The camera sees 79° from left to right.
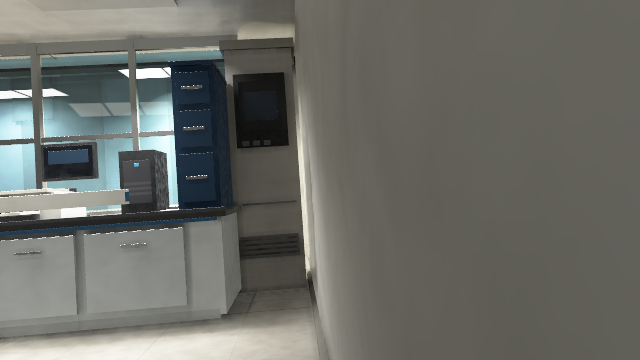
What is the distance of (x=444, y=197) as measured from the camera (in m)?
0.336

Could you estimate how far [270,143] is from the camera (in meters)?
4.047

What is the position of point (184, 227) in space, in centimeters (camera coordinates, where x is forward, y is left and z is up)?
(316.8, 110.8, -38.8)

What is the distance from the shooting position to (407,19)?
1.325 feet

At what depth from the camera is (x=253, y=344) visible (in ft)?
8.539

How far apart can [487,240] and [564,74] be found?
124 mm

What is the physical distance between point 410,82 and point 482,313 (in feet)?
0.780

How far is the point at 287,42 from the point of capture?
411.3 centimetres

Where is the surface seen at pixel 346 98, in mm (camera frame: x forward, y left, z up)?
(868, -59, 183)

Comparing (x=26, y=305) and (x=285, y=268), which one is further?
(x=285, y=268)

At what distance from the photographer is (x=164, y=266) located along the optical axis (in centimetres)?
310.1

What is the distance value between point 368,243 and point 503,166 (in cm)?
49.4

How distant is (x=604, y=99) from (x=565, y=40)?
0.122ft

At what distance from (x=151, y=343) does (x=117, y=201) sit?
1123mm

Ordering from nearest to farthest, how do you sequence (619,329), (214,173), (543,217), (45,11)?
(619,329) → (543,217) → (214,173) → (45,11)

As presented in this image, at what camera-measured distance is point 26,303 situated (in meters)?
3.025

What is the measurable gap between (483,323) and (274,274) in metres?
3.919

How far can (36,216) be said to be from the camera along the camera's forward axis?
3.441 m

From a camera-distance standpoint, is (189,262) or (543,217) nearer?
(543,217)

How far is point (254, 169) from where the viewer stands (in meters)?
4.074

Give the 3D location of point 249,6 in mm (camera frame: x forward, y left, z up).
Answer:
(4102, 747, 1837)

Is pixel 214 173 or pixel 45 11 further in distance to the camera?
pixel 45 11

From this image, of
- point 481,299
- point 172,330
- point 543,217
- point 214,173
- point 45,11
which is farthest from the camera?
point 45,11
